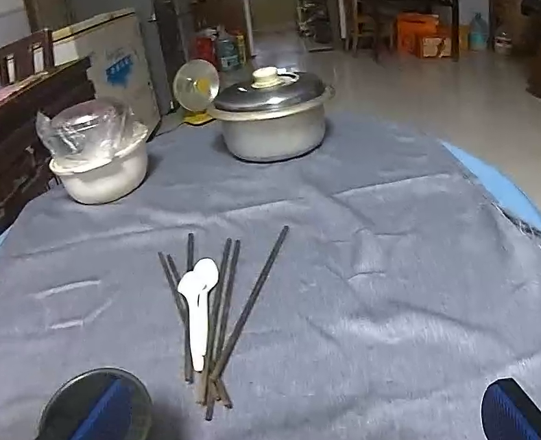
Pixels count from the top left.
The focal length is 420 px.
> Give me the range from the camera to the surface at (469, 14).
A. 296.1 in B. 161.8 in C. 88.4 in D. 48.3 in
B. 161.8 in
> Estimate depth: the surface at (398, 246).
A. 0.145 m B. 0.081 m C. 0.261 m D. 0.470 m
D. 0.470 m
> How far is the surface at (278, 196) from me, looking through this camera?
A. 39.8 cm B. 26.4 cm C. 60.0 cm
C. 60.0 cm
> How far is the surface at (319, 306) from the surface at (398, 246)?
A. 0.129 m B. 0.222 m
A. 0.129 m
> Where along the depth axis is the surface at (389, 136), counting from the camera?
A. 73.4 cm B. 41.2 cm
A. 73.4 cm
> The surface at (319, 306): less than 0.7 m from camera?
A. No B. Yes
B. Yes
